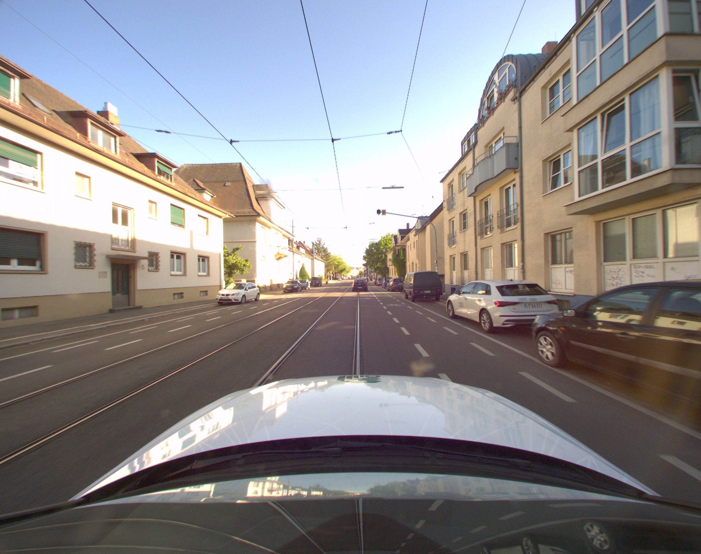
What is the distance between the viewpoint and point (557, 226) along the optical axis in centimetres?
915

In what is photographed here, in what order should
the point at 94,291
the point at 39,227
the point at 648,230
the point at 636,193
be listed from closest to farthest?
the point at 636,193
the point at 648,230
the point at 39,227
the point at 94,291

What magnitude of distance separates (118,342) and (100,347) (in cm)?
39

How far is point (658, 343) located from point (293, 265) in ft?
149

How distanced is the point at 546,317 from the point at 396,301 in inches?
502

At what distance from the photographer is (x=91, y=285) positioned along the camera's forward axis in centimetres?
1110

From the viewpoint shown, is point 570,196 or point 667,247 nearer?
point 667,247

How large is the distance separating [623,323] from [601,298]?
450 mm

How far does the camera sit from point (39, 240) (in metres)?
9.40

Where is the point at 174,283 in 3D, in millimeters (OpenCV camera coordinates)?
(-11121, 458, 16114)

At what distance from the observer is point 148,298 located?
14129 millimetres

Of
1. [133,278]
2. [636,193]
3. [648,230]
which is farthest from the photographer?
[133,278]

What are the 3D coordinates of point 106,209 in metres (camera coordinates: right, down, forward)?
(-11.19, -2.94, 11.82)

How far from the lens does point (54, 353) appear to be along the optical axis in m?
5.86

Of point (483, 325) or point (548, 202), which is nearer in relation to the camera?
point (483, 325)

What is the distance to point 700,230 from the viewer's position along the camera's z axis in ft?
18.0

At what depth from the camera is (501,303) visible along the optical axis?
6717mm

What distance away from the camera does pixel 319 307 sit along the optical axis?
13983 millimetres

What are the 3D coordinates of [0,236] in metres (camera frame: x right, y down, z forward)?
(-11.41, -1.25, 8.43)

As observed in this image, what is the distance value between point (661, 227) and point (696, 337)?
18.6ft

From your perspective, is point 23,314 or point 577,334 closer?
point 577,334

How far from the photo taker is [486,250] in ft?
48.5

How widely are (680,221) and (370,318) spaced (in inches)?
327
